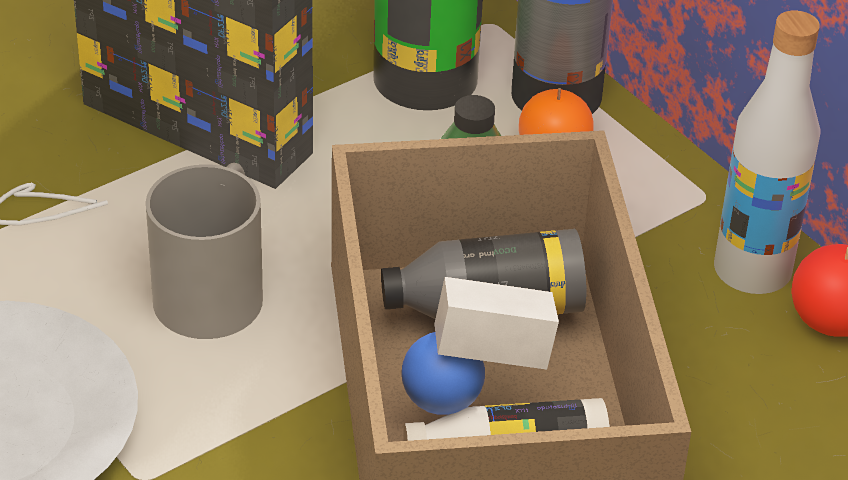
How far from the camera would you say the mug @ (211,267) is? 153 centimeters
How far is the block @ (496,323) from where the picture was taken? 142 centimeters
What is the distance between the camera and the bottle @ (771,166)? 155 centimeters
